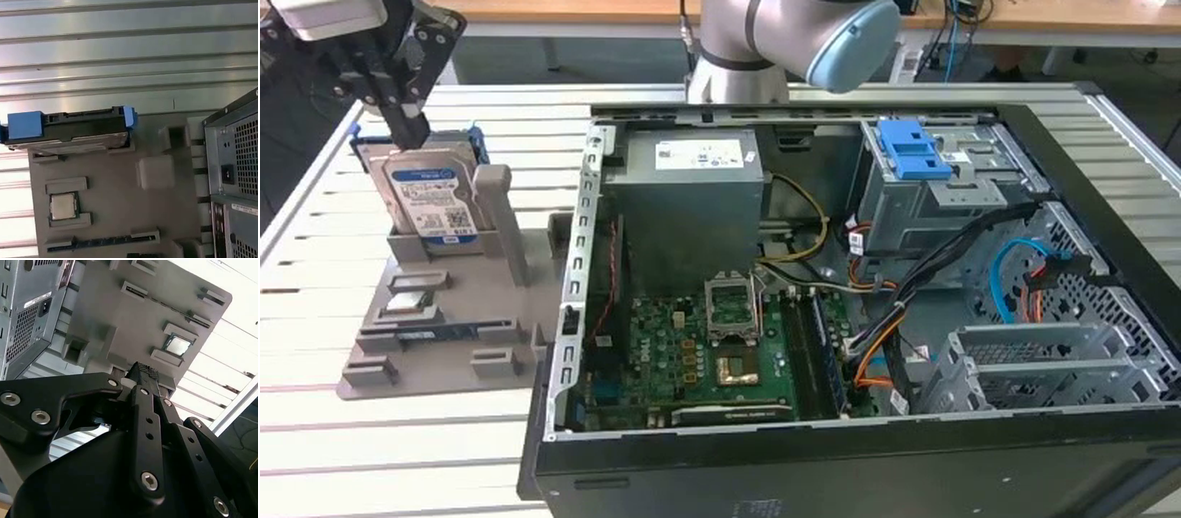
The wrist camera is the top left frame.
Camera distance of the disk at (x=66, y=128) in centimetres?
22.3 cm

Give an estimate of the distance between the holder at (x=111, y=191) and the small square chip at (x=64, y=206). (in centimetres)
6.3 cm

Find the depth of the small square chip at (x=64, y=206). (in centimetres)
35.7 cm

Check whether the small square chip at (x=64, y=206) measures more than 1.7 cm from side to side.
Yes

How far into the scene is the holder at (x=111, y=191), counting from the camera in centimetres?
36.8 cm

